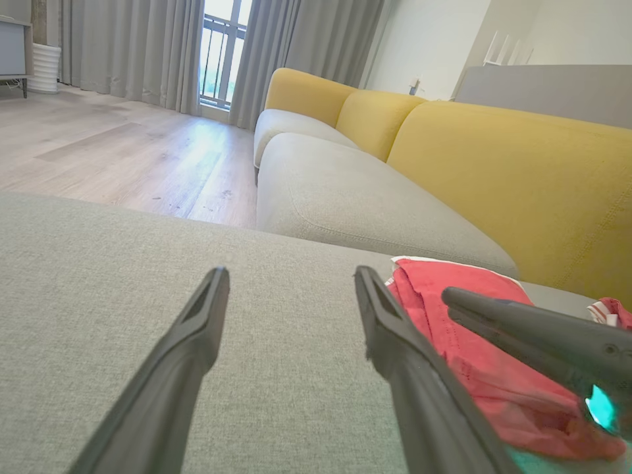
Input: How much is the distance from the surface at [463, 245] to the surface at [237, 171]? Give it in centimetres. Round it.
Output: Approximately 154 cm.
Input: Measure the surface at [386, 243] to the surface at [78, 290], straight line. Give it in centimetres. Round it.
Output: Approximately 53 cm.
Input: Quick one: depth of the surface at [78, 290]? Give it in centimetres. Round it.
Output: Approximately 22 cm.
